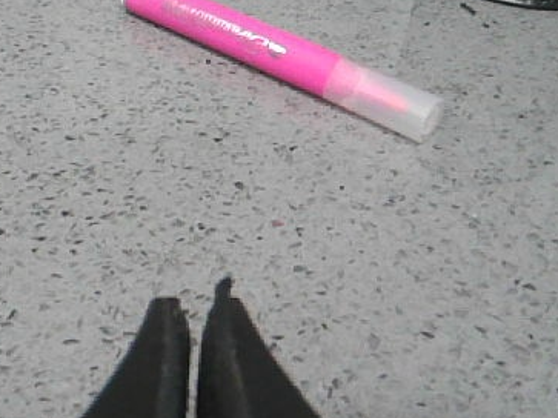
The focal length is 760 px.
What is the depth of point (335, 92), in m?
0.249
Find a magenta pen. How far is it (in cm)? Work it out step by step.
Position in the image: (285, 56)
Opposite edges: (269, 74), (288, 32)
Apparent span = √((288 - 269)² + (74 - 32)²) = 46 px
Real span ≈ 1.6 cm
Depth = focal length × real span / apparent span = 760 × 1.6 / 46 = 26.4 cm
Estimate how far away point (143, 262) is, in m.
0.189
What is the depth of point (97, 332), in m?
0.170
